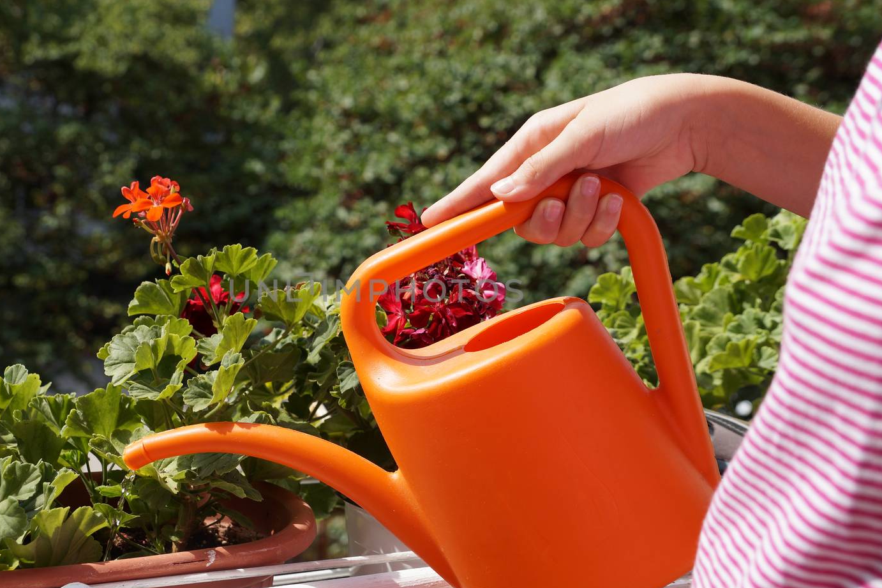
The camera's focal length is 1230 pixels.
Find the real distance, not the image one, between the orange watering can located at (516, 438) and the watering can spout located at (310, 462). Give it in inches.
Roughly 5.3 in in a straight line.
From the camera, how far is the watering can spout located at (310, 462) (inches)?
Around 28.7 in.
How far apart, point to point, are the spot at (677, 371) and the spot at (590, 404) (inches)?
The distance is about 3.0 in.
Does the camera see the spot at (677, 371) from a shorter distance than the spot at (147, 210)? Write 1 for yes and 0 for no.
1
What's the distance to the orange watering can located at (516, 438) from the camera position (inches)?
Maybe 26.0 in.
